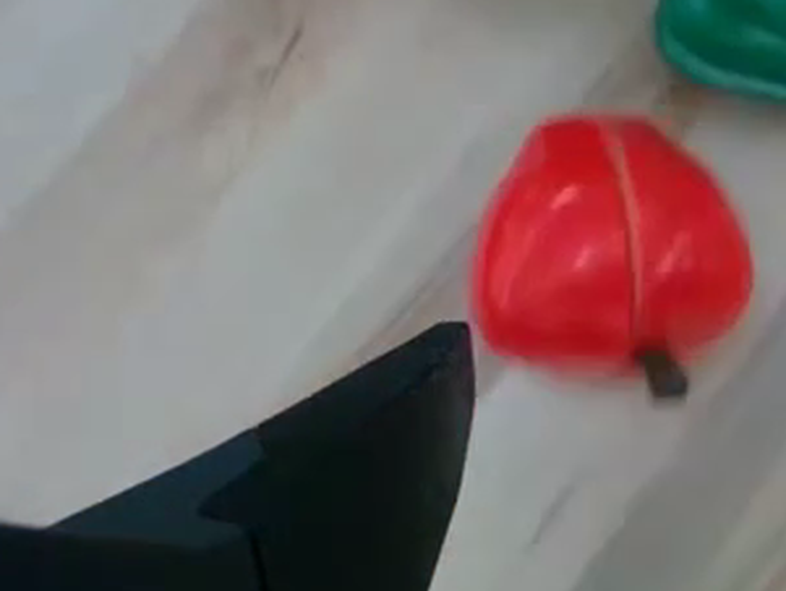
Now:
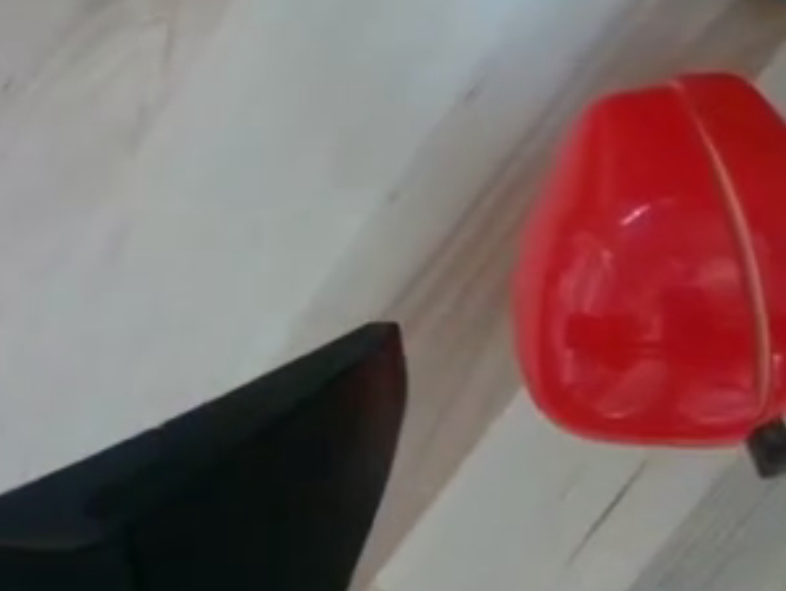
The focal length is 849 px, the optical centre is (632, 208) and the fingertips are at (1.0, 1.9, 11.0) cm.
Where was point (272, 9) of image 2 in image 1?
[332, 107]
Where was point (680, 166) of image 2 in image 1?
[591, 171]
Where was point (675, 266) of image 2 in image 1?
[580, 230]
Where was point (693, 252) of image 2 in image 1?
[596, 229]
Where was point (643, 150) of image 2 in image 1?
[565, 159]
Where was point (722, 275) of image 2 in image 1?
[613, 236]
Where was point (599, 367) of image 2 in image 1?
[523, 305]
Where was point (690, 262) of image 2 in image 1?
[593, 236]
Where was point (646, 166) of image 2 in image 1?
[567, 169]
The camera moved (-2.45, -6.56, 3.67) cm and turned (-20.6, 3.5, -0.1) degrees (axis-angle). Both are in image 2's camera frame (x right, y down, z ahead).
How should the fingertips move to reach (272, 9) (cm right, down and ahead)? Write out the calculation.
Same point in image 1: (332, 107)
Lens distortion: small
Without the rotation = (332, 107) rotated by (20.6, -3.5, 0.1) degrees = (232, -240)
Shift in y = -240 - 9 = -249 px
Pixels from centre = -240 - 208 = -448 px
Depth = (focal length * move down - pixels from centre * move ahead) / shift = (849 * (-6.56) - (-448) * 3.67) / (-249) = (-5569.44 - (-1644.16)) / (-249) = -3925.28 / (-249) = 15.8 cm
Right of the camera = (x - centre x) * depth / focal length = (272 - 632) * 15.8 / 849 = -6.7 cm
Down from the camera = (y - centre y) * depth / focal length = (9 - 208) * 15.8 / 849 = -3.7 cm
From the fingertips = (right, down, depth) - fingertips = (-6.7, -3.7, 15.8) - (1.0, 1.9, 11.0) = (-7.7, -5.6, 4.8) cm
If I closed now, would that point be between the fingertips? no
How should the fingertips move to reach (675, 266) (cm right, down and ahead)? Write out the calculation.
Same point in image 1: (580, 230)
Lens distortion: small
Without the rotation = (580, 230) rotated by (20.6, -3.5, 0.1) degrees = (523, -87)
Shift in y = -87 - 266 = -353 px
Pixels from centre = -87 - 208 = -295 px
Depth = (focal length * move down - pixels from centre * move ahead) / shift = (849 * (-6.56) - (-295) * 3.67) / (-353) = (-5569.44 - (-1082.65)) / (-353) = -4486.79 / (-353) = 12.7 cm
Right of the camera = (x - centre x) * depth / focal length = (675 - 632) * 12.7 / 849 = 0.6 cm
Down from the camera = (y - centre y) * depth / focal length = (266 - 208) * 12.7 / 849 = 0.9 cm
From the fingertips = (right, down, depth) - fingertips = (0.6, 0.9, 12.7) - (1.0, 1.9, 11.0) = (-0.4, -1.0, 1.7) cm
If I closed now, would that point be between the fingertips? no
